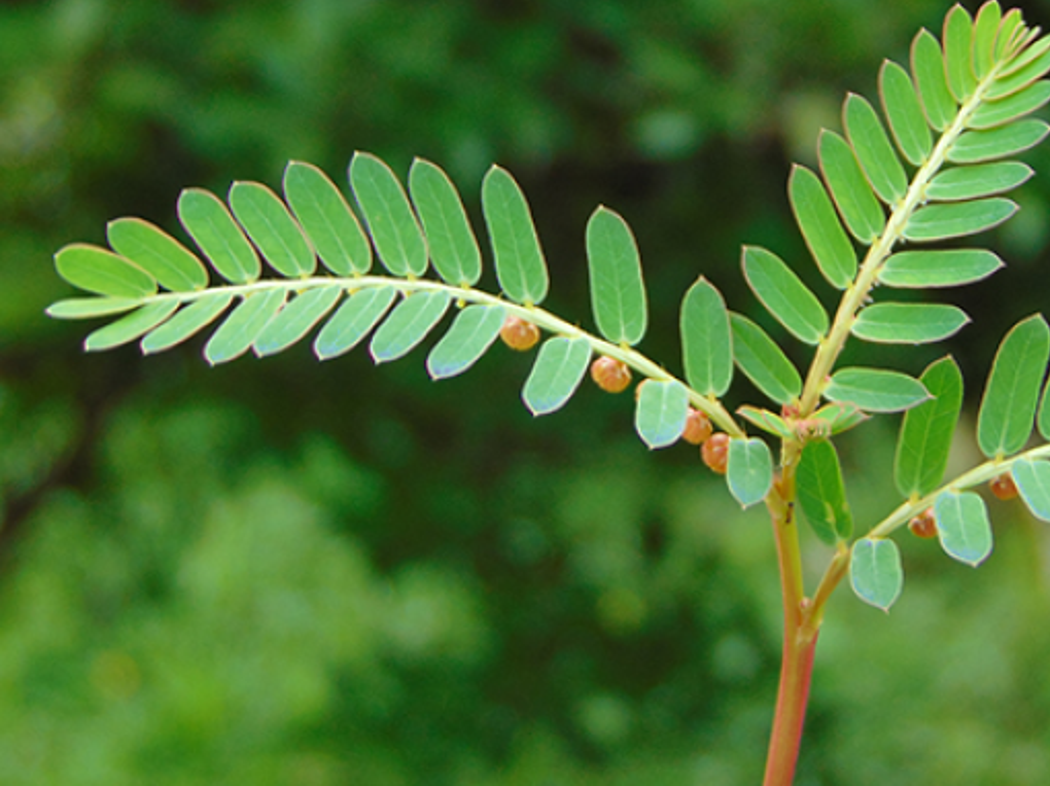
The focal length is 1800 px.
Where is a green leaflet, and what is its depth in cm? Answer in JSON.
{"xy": [1013, 389], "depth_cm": 12.3}
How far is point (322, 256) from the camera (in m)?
0.124
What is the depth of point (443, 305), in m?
0.121
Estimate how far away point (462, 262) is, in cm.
12.9
